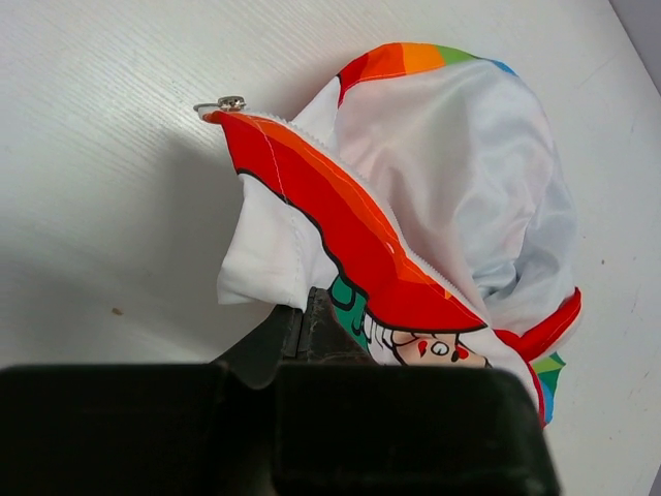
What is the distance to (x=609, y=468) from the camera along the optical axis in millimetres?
577

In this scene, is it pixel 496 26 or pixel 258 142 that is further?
pixel 496 26

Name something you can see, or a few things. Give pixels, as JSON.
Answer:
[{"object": "zipper teeth", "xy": [386, 210]}]

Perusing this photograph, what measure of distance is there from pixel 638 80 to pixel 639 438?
51.5 centimetres

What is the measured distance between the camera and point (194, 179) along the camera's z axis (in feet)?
0.852

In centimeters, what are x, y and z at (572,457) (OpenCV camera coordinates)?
(32.8, 26.9, 52.6)

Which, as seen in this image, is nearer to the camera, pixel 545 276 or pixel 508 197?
pixel 508 197

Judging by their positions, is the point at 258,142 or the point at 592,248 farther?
the point at 592,248

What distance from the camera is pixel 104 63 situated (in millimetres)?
228

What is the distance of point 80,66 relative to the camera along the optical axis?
0.223m

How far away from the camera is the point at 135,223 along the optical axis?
0.248 meters

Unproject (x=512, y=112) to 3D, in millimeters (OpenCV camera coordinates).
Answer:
(152, -112, 322)

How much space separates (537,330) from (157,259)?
0.337 meters

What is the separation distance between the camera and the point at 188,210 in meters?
0.261

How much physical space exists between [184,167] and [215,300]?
9.0 centimetres

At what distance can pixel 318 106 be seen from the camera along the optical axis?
0.270m

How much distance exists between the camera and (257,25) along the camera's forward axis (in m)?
0.265

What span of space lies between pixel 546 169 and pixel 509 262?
8.6 centimetres
